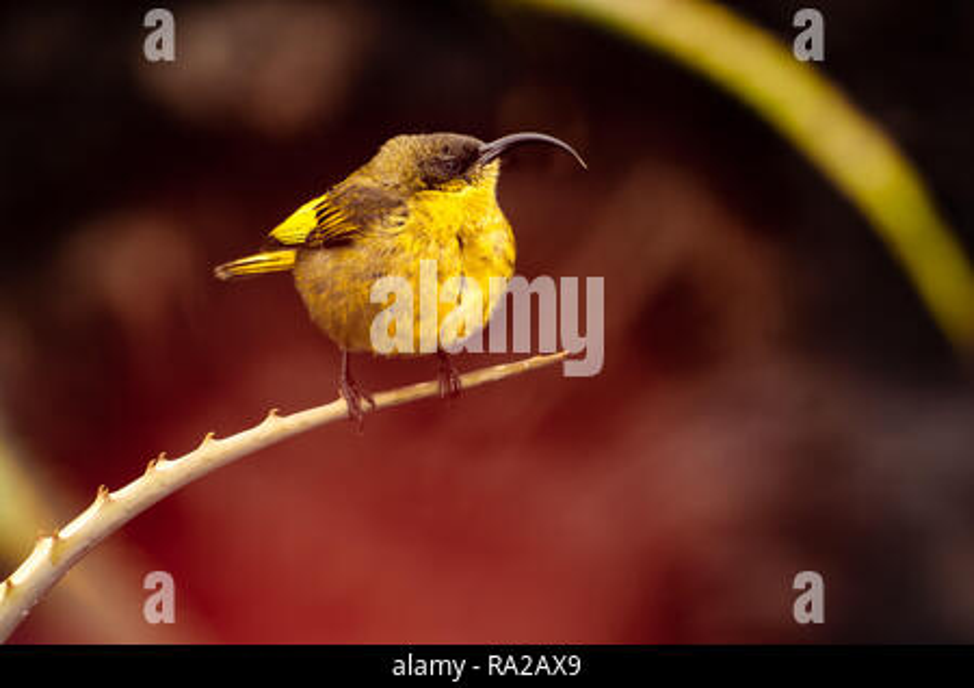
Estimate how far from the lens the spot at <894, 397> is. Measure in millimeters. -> 466
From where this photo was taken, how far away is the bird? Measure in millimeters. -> 411
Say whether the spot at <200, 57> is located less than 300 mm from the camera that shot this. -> no
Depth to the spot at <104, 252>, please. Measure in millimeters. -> 459
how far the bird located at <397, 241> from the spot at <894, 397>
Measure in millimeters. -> 162
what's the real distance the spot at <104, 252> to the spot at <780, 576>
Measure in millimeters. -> 223
